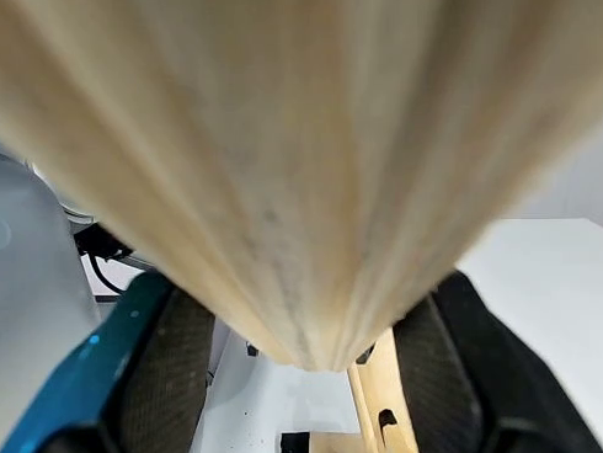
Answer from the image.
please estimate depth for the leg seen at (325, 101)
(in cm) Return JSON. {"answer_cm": 4.6}
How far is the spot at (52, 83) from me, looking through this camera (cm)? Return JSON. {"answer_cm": 4.9}
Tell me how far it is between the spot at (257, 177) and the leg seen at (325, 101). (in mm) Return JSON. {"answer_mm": 14}
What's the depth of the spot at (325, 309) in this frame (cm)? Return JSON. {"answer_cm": 7.0}
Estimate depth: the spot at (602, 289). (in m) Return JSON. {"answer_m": 0.567}
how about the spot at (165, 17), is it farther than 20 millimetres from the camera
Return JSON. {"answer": true}
